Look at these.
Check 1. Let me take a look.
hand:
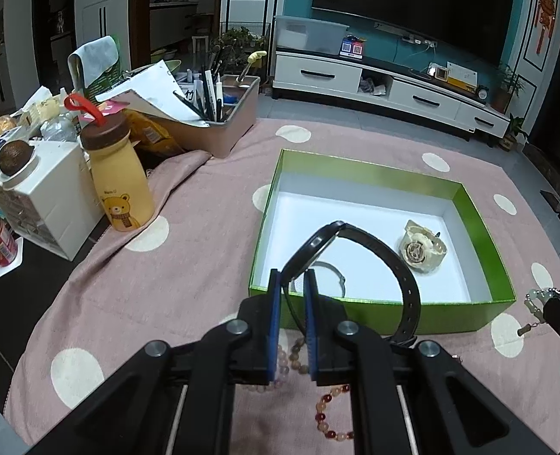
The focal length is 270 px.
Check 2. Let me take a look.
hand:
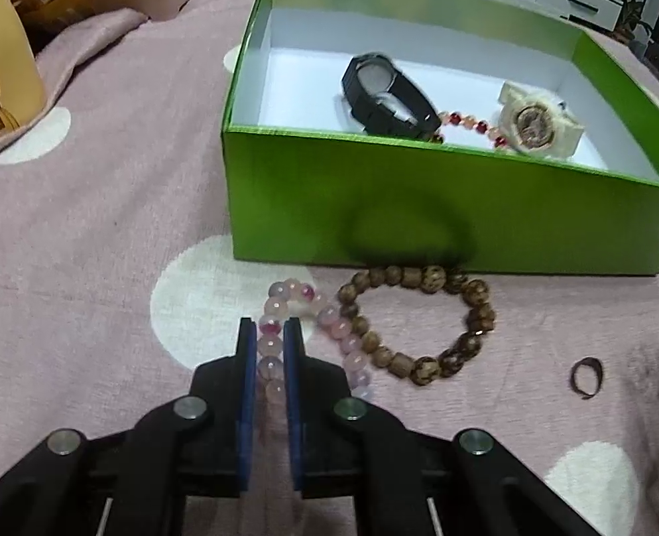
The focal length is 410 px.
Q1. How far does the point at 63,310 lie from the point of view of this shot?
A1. I'd estimate 15.1 cm.

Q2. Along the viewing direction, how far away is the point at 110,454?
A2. About 6.7 cm.

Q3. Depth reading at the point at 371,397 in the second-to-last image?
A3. About 5.0 cm.

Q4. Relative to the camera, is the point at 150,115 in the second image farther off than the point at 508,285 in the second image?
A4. yep

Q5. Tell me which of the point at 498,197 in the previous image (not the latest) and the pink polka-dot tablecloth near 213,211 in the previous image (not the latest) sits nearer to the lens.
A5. The pink polka-dot tablecloth near 213,211 in the previous image (not the latest), I think.

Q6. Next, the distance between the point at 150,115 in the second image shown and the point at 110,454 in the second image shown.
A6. Close to 22.4 cm.

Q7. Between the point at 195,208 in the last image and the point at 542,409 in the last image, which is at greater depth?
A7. My answer is the point at 195,208 in the last image.

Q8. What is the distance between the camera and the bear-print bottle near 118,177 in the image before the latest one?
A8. Maybe 26.0 cm.

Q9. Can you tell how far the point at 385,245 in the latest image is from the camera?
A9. 17.1 cm from the camera.

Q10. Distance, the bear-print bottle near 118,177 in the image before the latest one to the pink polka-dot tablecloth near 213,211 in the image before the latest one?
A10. Looks like 13.5 cm.

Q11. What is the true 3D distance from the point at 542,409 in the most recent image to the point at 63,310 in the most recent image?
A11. I get 21.7 cm.

